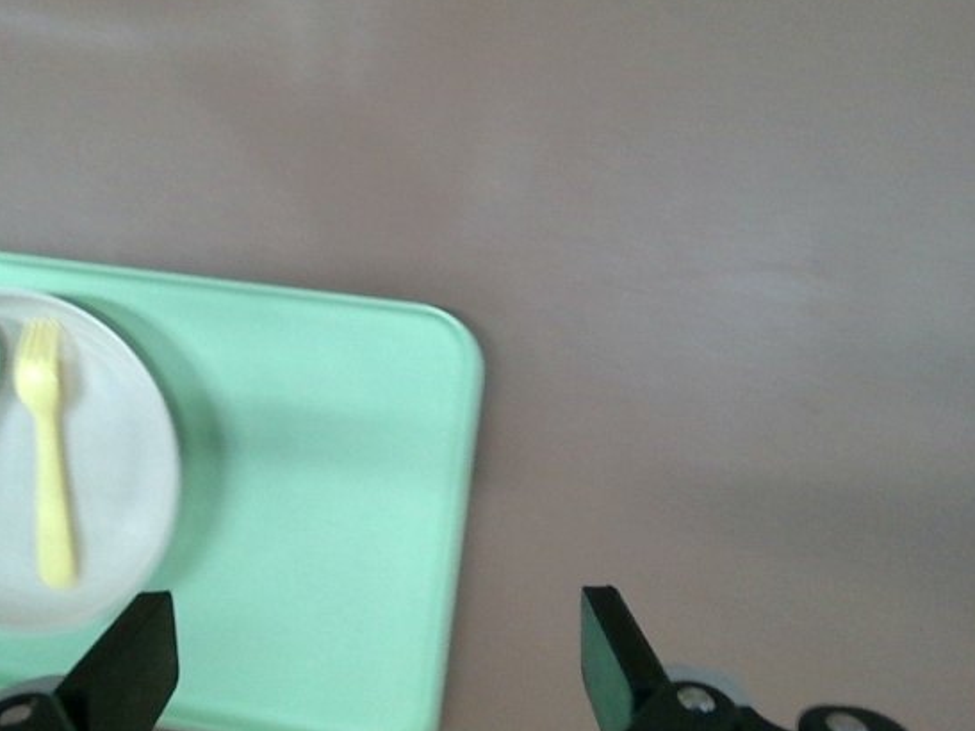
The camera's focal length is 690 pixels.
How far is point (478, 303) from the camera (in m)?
0.378
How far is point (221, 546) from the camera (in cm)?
40.3
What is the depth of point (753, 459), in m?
0.370
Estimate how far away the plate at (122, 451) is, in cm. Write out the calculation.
True size ≈ 19.8 cm
Edges: (15, 289), (15, 628)
Size in pixels = 628 - 289 = 339 px
Depth = focal length · true size / size in pixels = 690 · 19.8 / 339 = 40.3 cm
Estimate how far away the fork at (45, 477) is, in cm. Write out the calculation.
True size ≈ 15.9 cm
Edges: (34, 320), (53, 587)
Size in pixels = √((53 - 34)² + (587 - 320)²) = 268 px
Depth = focal length · true size / size in pixels = 690 · 15.9 / 268 = 40.9 cm
